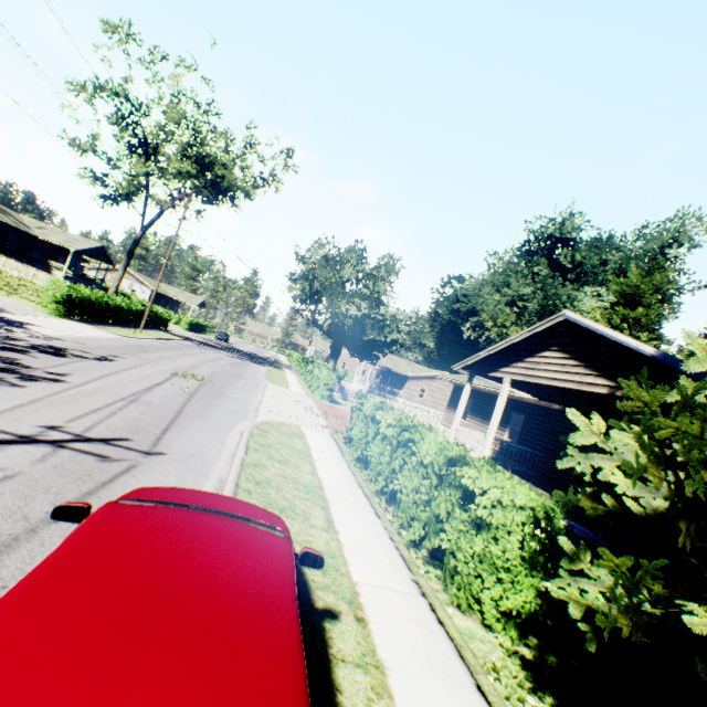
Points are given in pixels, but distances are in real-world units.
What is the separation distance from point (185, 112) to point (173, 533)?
106 feet

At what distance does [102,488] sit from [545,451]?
17343 mm

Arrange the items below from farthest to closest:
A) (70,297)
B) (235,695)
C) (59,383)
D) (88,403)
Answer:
(70,297) → (59,383) → (88,403) → (235,695)

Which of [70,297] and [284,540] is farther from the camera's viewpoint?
[70,297]

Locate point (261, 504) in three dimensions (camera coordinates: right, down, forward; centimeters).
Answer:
(-166, 272, 638)

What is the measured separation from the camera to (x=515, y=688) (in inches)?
163

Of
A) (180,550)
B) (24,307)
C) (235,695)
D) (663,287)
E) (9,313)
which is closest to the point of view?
(235,695)

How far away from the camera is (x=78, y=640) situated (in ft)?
4.53

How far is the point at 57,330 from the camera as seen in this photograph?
16.8 m

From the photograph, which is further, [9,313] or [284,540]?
[9,313]

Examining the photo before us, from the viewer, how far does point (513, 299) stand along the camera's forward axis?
190 ft

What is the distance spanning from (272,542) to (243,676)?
1.07 m

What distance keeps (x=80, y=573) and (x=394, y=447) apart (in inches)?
327

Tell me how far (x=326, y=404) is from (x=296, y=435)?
11744mm

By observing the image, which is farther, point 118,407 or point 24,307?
point 24,307

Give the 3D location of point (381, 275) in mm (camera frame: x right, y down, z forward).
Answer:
(2500, -6912, 31375)

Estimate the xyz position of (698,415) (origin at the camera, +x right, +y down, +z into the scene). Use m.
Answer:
(2.67, 0.48, 2.73)

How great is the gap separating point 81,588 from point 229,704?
854 mm

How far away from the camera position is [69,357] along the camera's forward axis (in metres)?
12.6

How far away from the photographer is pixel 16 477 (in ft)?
16.1

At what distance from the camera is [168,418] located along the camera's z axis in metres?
9.75

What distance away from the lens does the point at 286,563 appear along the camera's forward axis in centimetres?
233

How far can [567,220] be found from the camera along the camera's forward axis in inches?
2147
